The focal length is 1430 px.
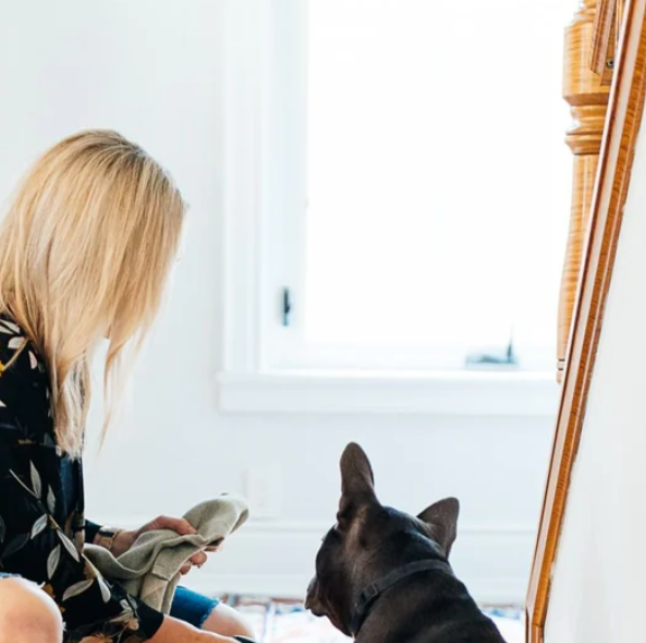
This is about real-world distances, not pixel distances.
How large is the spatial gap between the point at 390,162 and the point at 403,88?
215 millimetres

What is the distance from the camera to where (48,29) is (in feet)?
13.1

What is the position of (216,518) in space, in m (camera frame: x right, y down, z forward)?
(-0.16, 0.30, 2.17)

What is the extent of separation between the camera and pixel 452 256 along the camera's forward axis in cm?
423

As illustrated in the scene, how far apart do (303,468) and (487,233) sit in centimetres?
87

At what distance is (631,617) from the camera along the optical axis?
5.59ft

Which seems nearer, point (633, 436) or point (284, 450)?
point (633, 436)

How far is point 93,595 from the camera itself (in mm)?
1903

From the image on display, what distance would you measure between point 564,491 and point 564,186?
90.2 inches

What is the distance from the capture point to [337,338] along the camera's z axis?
421 cm

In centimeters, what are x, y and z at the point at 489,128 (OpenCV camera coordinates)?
(48, -56, 423)

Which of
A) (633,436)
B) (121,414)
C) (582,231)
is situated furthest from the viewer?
(121,414)

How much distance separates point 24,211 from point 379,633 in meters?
0.75

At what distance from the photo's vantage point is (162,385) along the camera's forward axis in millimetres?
4073

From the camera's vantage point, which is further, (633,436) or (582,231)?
(582,231)

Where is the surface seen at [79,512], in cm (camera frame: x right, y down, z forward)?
(-36, 28, 209)

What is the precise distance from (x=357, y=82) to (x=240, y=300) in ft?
2.36

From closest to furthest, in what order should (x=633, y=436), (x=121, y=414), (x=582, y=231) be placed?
(x=633, y=436) < (x=582, y=231) < (x=121, y=414)

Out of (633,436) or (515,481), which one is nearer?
(633,436)

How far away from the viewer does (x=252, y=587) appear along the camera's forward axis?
4.02 metres

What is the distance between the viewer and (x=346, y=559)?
76.0 inches

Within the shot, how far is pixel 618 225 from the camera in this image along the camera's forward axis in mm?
1862

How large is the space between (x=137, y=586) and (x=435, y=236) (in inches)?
91.7
